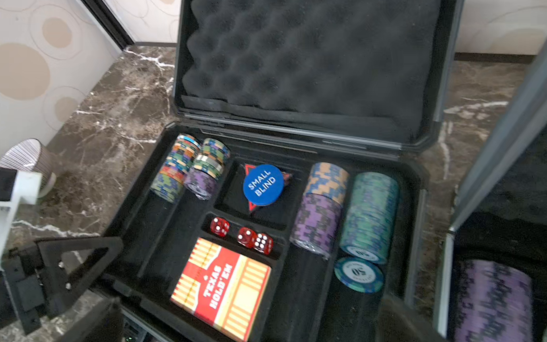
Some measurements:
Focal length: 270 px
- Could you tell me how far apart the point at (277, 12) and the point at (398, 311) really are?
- 31.6 centimetres
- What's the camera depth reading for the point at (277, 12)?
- I'd say 31.5 centimetres.
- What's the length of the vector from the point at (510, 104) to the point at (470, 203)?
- Somewhere around 7.4 centimetres.
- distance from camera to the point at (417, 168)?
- The point at (417, 168) sits about 24.9 centimetres away.
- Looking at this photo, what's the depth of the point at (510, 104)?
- I'd say 13.9 centimetres.
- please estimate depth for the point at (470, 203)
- The depth is 19.1 centimetres.
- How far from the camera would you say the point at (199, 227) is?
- Depth: 30.5 centimetres.
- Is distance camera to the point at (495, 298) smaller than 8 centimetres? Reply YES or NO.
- NO
